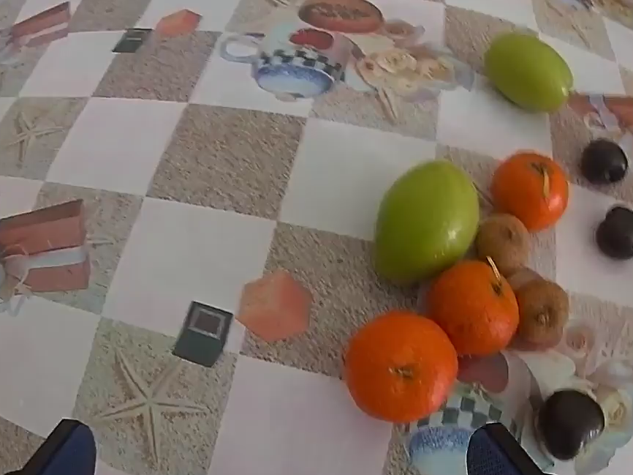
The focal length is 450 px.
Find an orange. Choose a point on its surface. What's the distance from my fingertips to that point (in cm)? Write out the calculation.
Where the fingertips would meet: pixel (276, 408), depth ≈ 13.1 cm
Orange: pixel (401, 362), depth ≈ 14.1 cm
Forward = object depth - fingertip depth = 14.1 - 13.1 = 1.0 cm
Right of the fingertips ≈ 4.1 cm
Down from the fingertips ≈ -1.2 cm
Distance = √(forward² + right² + down²) = √(1.0² + 4.1² + (-1.2)²) = 4.4 cm
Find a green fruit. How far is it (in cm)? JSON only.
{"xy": [425, 223], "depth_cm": 15.9}
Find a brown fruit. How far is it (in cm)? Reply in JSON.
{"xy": [544, 306], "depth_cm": 15.4}
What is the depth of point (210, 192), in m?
0.21
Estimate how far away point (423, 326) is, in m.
0.15
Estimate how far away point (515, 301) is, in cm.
15.4
